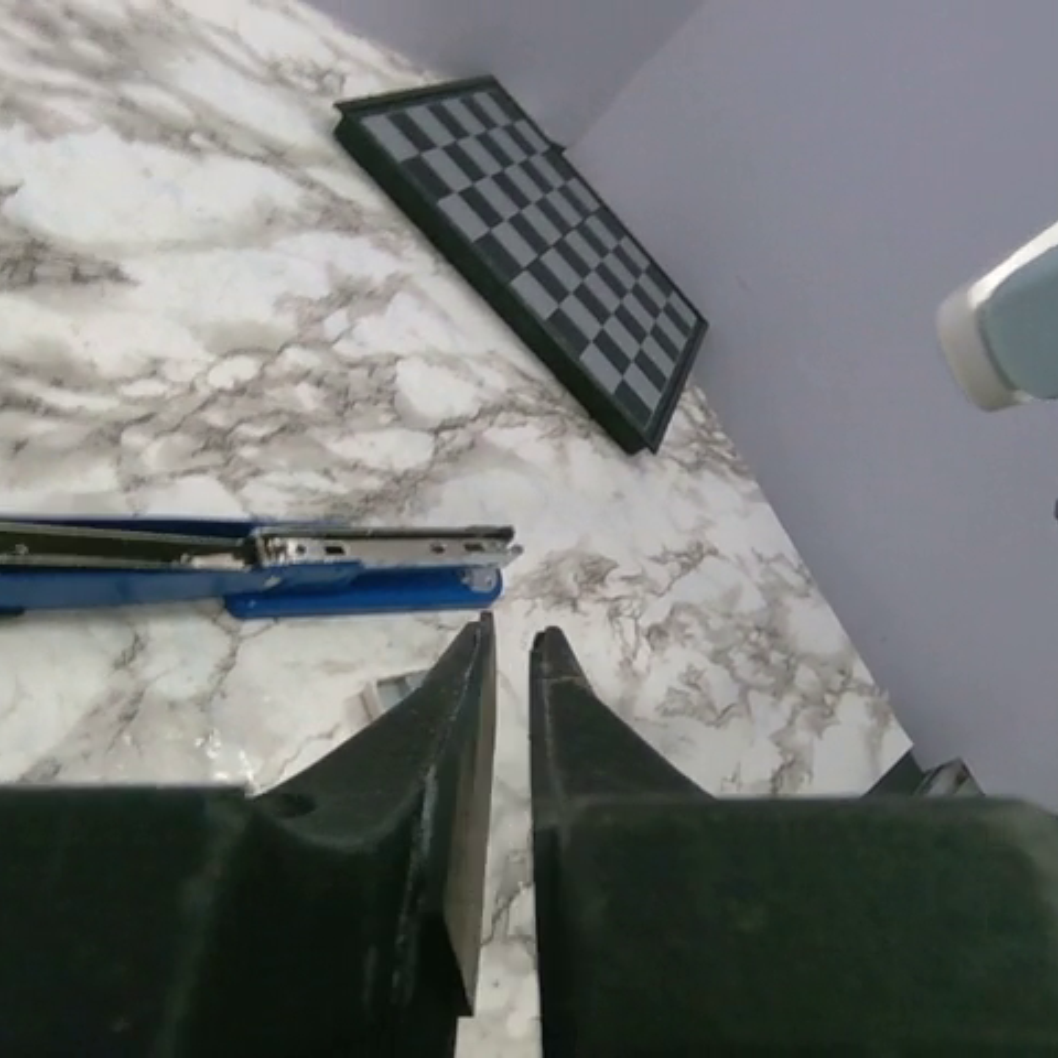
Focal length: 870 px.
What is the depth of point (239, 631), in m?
0.324
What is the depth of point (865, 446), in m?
0.795
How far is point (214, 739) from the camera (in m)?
0.294
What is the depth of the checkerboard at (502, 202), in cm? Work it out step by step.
Actual size ≈ 31.4 cm
Edge pixels: (401, 93), (679, 394)
Apparent size = √((679 - 401)² + (394 - 93)²) = 410 px
Distance from the camera = focal length · actual size / apparent size = 870 · 31.4 / 410 = 66.6 cm
